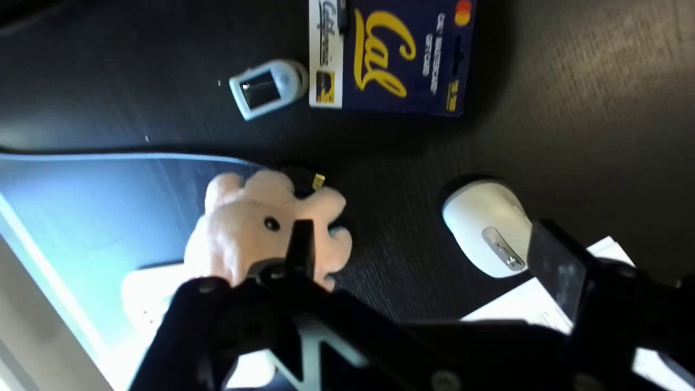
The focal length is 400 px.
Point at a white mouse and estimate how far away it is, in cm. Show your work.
Pixel: (486, 219)
Opposite edges: (466, 185), (519, 273)
Span in pixels = sqrt((519 - 466)**2 + (273 - 185)**2) = 103 px
Physical span ~ 8.5 cm
Distance = focal length * physical span / span in pixels = 400 * 8.5 / 103 = 33.0 cm
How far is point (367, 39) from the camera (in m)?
0.331
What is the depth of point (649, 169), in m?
0.316
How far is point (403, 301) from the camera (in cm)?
41.6
